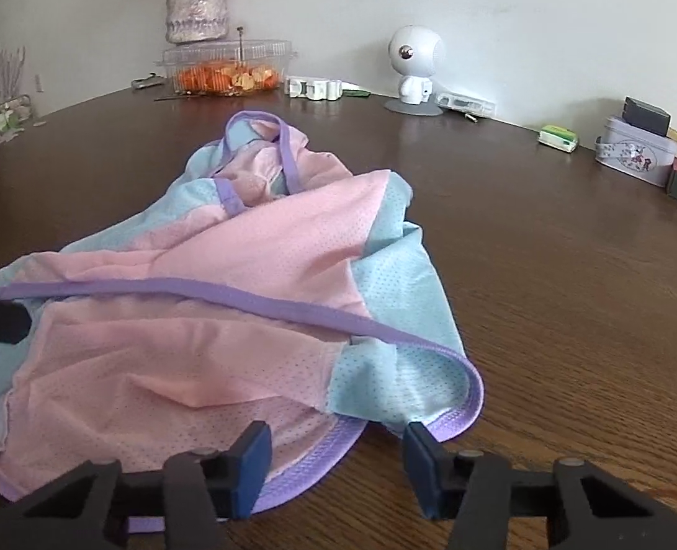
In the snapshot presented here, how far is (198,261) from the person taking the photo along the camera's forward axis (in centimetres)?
23.5

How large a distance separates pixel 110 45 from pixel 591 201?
137.1cm

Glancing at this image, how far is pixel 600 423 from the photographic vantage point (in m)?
0.175

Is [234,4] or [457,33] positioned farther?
[234,4]

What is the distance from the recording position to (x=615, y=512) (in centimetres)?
6.8

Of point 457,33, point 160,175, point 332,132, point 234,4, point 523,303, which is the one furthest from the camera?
point 234,4

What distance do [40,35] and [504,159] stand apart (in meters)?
1.905

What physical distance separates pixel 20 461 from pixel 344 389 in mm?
129

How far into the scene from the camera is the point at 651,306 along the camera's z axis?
254 millimetres

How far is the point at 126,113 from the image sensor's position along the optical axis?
0.661m

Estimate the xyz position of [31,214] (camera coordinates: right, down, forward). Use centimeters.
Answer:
(-27.7, -6.3, 35.2)

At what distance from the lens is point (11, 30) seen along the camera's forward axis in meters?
1.580

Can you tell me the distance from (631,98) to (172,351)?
24.30 inches

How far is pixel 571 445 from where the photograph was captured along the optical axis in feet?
0.544

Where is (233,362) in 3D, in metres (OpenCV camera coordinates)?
(-0.040, 0.033, 0.170)

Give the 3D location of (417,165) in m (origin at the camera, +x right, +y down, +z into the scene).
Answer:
(0.076, -0.107, 0.436)

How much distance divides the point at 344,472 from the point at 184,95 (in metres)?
0.758

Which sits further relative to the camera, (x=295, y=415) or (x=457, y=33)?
(x=457, y=33)

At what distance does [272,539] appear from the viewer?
133mm

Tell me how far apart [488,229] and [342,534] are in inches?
9.87

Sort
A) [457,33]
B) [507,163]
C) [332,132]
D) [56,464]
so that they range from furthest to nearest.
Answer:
[457,33] > [332,132] > [507,163] > [56,464]

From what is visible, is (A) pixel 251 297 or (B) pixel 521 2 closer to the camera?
(A) pixel 251 297

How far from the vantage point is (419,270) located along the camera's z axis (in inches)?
9.66
